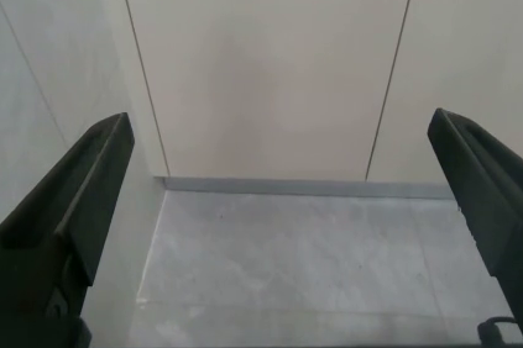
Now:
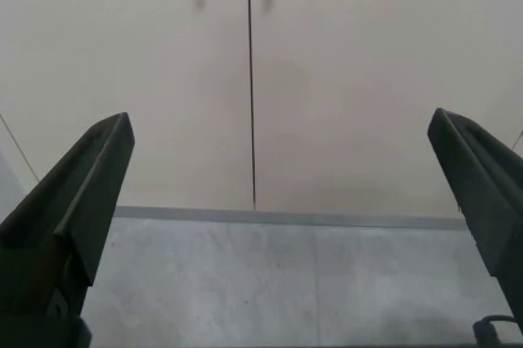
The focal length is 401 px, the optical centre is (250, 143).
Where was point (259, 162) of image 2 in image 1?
[381, 132]
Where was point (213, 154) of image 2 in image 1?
[341, 125]
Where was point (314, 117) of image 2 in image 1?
[444, 88]
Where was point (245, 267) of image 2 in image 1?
[352, 235]
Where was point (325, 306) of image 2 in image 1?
[434, 270]
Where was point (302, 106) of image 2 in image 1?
[436, 77]
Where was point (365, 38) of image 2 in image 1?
[510, 12]
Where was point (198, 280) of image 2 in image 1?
[311, 248]
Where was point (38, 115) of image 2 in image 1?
[186, 86]
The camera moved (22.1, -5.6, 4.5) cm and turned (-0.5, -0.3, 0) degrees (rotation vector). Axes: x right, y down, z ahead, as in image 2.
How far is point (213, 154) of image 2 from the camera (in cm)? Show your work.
Match in image 1: (341, 125)
Lens distortion: small
Without the rotation = (341, 125) rotated by (0.5, 0.3, 0) degrees = (343, 121)
Parallax in x = 343 − 213 = 130 px
Pixels from centre = 343 − 250 = 93 px
Depth = (focal length × move right − pixels from centre × move ahead) / parallax = (401 × 22.1 − 93 × 4.5) / 130 = (8862.1 − 418.5) / 130 = 8443.6 / 130 = 65.0 cm
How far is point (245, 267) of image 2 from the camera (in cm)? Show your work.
Match in image 1: (352, 235)
Lens distortion: small
Without the rotation = (352, 235) rotated by (0.5, 0.3, 0) degrees = (354, 231)
Parallax in x = 354 − 245 = 109 px
Pixels from centre = 354 − 250 = 104 px
Depth = (focal length × move right − pixels from centre × move ahead) / parallax = (401 × 22.1 − 104 × 4.5) / 109 = (8862.1 − 468) / 109 = 8394.1 / 109 = 77.0 cm
